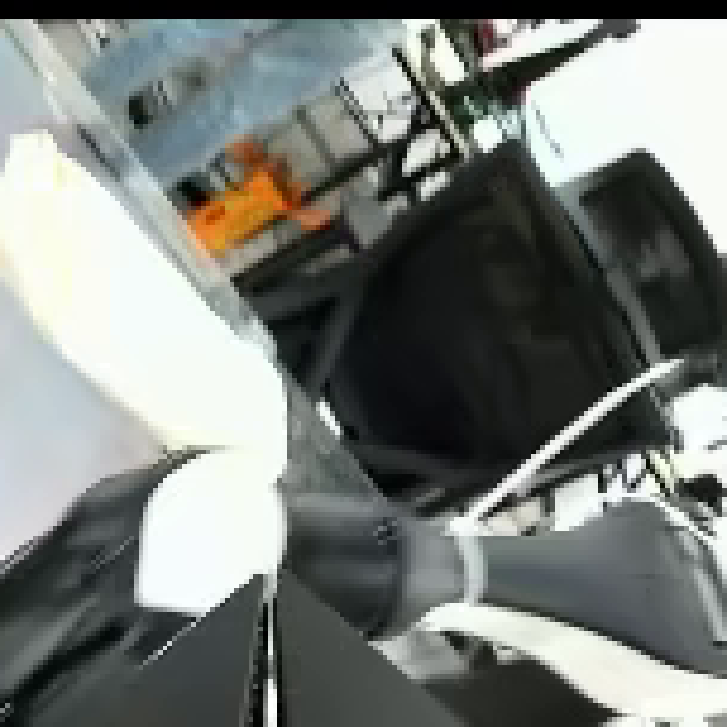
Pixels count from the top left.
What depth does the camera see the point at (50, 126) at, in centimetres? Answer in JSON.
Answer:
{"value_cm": 100.7}
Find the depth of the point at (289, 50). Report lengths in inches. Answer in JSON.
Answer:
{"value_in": 82.1}
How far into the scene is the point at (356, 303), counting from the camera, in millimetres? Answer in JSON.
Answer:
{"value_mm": 1733}
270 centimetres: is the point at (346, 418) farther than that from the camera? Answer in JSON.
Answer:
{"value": false}
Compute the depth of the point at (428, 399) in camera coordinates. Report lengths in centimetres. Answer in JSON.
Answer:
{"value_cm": 176.2}
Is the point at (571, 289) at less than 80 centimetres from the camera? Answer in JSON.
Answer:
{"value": false}
